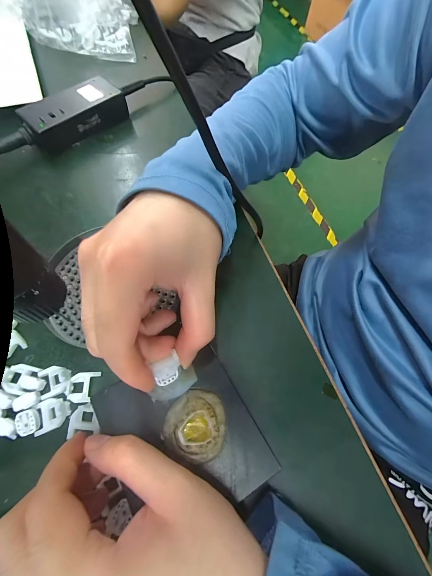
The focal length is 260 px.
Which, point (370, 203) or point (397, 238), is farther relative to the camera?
point (370, 203)

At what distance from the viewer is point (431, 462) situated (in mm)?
268

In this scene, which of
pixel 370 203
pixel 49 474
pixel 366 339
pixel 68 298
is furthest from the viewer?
pixel 370 203

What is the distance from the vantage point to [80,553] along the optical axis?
0.100 meters

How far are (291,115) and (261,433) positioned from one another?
29.1cm

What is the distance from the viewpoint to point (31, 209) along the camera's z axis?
10.79 inches

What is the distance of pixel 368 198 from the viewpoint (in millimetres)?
1251

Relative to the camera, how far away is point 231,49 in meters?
0.694

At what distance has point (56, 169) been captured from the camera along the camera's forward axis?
301 mm

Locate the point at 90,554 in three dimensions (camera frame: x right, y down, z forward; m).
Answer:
(-0.048, 0.103, 0.100)

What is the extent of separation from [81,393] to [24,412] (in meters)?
0.038

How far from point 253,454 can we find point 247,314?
0.107 m

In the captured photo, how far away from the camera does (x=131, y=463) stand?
5.29 inches

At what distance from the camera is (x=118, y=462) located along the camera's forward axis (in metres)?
0.136

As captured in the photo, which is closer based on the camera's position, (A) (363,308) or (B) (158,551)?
(B) (158,551)

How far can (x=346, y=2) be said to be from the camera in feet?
6.074

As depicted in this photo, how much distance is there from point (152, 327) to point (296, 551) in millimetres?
145

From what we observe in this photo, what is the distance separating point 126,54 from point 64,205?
11.76 inches

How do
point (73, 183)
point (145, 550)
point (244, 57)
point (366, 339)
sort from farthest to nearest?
point (244, 57) > point (73, 183) > point (366, 339) > point (145, 550)

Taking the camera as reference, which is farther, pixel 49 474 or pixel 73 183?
pixel 73 183

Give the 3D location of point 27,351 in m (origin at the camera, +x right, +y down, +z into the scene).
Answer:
(-0.154, 0.052, 0.212)

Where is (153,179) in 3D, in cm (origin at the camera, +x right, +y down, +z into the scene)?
(-3.6, -6.3, 15.2)

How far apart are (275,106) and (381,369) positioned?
0.273 metres
